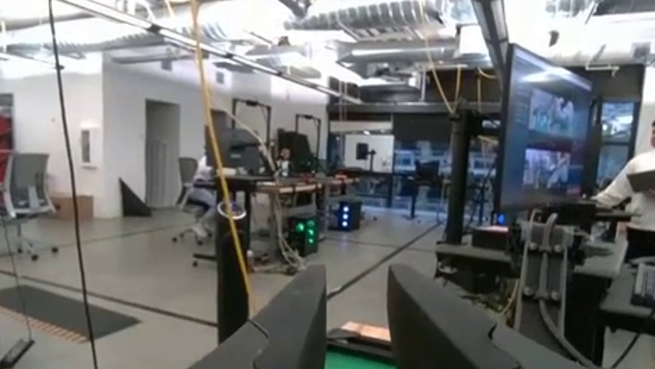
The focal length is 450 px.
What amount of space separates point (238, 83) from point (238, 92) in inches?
5.38

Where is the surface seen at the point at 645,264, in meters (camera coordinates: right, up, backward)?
(0.978, -0.248, -1.388)

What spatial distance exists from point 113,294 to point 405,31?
404.2 cm

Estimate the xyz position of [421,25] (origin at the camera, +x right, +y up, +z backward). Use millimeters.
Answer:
(998, 1687, -4976)

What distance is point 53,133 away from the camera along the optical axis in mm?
6206

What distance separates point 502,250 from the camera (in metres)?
1.274

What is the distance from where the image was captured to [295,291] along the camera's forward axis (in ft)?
0.287

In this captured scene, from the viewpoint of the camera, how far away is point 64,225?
20.735ft

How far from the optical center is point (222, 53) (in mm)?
6025

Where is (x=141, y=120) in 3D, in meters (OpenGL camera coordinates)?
(-2.837, 0.964, -6.900)

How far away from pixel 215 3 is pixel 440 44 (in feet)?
8.754

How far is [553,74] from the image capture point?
1.370m

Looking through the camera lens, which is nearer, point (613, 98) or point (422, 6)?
point (422, 6)

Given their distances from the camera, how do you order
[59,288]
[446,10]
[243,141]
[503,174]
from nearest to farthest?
[503,174] < [59,288] < [446,10] < [243,141]

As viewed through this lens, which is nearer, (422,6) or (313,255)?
(422,6)

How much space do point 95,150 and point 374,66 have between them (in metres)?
4.230

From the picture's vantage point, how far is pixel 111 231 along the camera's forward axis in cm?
632.2

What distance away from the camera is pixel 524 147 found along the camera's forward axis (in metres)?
1.261

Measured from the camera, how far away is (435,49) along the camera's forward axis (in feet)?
18.564

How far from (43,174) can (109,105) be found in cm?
149.5

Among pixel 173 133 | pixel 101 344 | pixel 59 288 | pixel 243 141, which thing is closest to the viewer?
pixel 101 344

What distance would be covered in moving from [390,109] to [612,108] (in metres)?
2.724

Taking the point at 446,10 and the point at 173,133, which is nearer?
the point at 446,10
